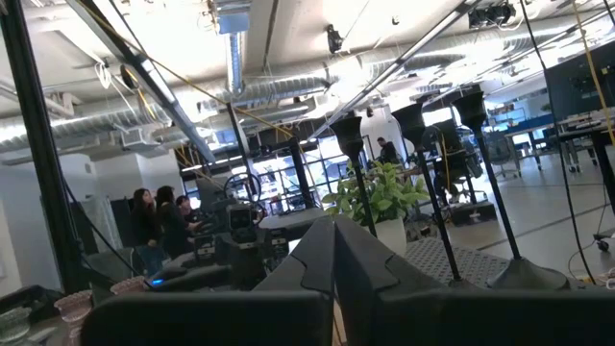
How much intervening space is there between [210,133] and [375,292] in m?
5.17

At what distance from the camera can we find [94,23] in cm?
237.0

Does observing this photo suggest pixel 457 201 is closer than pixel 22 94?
No

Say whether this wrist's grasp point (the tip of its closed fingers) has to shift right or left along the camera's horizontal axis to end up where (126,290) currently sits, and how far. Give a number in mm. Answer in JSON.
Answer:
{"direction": "left", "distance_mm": 241}

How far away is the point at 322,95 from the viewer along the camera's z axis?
17.690 ft

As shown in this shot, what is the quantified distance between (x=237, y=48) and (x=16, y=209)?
3.16 meters

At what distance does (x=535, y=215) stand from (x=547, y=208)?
12.86 inches

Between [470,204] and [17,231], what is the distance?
5.64 m

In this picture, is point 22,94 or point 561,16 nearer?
point 22,94

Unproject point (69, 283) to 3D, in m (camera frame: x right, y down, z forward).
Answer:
(-0.499, 0.230, 0.653)

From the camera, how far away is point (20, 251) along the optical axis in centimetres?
343.7

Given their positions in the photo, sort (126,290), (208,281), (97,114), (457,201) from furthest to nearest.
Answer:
(457,201) > (97,114) > (208,281) > (126,290)

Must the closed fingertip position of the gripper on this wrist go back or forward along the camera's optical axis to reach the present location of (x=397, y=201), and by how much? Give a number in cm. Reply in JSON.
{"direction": "forward", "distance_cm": 32.7}

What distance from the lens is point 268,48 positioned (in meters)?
3.86

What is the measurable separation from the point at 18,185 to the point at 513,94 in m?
7.05

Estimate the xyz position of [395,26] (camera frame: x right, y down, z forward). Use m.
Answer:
(1.194, -1.950, 4.062)

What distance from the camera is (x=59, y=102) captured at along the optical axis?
3571 mm

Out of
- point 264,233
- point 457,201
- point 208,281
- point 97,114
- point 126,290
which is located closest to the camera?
point 126,290

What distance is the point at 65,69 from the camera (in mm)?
3283

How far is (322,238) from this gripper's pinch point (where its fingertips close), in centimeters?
2.6

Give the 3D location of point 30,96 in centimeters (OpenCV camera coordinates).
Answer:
(-58.7, -16.7, 65.8)

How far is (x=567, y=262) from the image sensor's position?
2363mm

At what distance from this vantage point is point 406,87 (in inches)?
210.52

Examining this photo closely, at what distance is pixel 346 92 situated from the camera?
529.4 cm

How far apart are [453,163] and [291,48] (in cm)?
278.9

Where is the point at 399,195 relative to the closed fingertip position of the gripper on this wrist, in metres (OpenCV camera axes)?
(0.123, 0.011, 0.328)

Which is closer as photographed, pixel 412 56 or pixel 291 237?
pixel 291 237
